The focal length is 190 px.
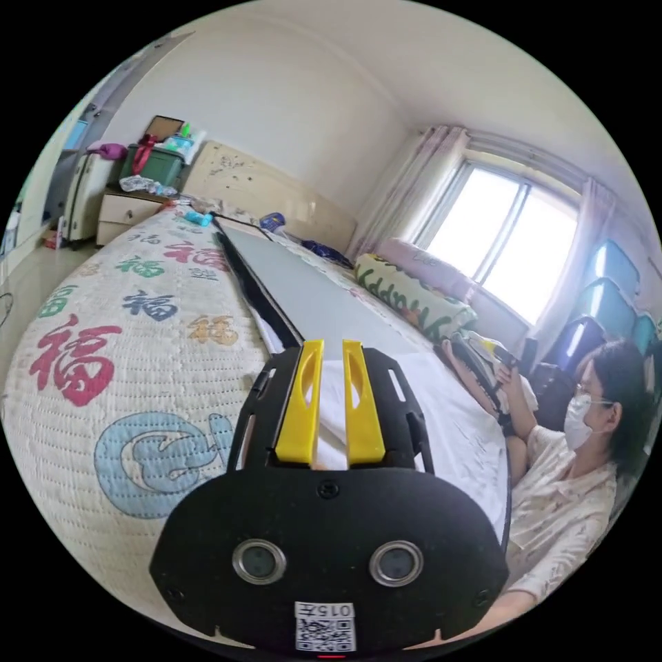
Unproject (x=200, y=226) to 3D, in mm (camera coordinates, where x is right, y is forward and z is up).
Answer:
(-1267, 1416, 1061)

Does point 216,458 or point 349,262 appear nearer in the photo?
point 216,458

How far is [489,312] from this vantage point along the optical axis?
2.614 metres

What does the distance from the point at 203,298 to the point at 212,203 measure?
2.809 m

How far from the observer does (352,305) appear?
4.551 ft

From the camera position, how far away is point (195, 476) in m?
0.199

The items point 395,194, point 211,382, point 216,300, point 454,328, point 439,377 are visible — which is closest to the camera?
point 211,382

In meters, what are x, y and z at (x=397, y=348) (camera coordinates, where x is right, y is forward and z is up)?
(0.378, 1.088, -0.065)

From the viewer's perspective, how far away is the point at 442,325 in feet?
6.840

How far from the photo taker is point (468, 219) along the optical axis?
3.116m

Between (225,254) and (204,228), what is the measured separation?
2.683 feet

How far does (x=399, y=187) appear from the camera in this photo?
3500 mm

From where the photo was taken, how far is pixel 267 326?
0.600 meters

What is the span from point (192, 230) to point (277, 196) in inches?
107.32

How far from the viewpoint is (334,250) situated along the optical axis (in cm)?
419.3

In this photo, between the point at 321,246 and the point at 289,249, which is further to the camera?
the point at 321,246

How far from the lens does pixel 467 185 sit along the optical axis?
9.891 feet

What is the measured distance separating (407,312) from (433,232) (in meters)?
2.749

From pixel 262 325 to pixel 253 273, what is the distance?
52.5cm

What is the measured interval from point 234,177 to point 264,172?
22.85 inches

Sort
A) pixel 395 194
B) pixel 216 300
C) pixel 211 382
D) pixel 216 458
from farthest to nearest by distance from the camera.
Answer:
1. pixel 395 194
2. pixel 216 300
3. pixel 211 382
4. pixel 216 458

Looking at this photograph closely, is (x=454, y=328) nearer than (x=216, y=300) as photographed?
No

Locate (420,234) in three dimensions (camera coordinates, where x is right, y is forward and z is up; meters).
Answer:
(2.036, 3.823, 2.354)
